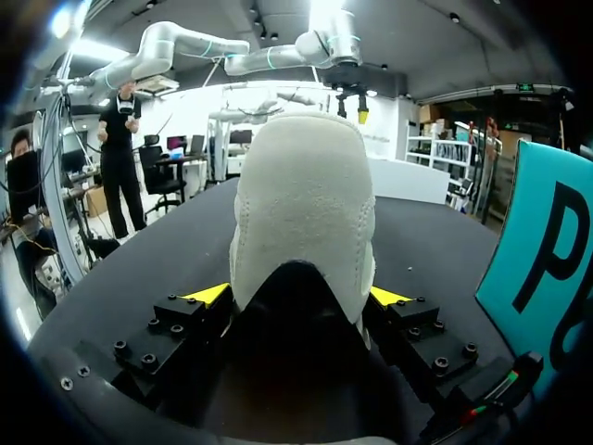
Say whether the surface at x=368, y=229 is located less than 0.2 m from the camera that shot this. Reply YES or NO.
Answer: YES
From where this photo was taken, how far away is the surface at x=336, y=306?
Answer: 7.0 cm
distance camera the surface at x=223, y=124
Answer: 189.9 cm
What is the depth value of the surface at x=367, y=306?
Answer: 9.4 cm
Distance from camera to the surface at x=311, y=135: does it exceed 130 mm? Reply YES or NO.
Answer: NO
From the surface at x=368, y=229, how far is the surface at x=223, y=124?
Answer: 226.9 cm
